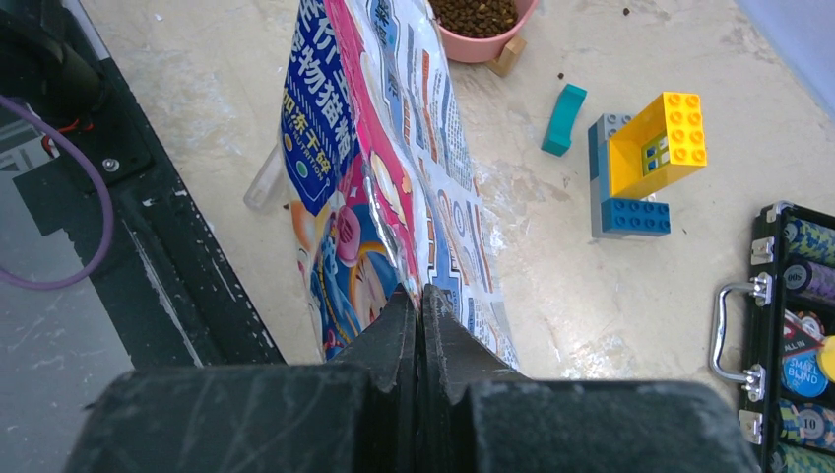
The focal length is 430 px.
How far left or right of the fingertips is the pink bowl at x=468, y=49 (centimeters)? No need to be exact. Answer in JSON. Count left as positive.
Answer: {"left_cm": -5}
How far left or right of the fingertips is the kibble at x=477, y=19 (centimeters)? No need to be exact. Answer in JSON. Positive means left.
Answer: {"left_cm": -6}
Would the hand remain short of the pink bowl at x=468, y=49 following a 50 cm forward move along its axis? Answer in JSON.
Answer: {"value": false}
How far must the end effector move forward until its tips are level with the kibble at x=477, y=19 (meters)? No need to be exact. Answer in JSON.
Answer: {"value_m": 0.40}
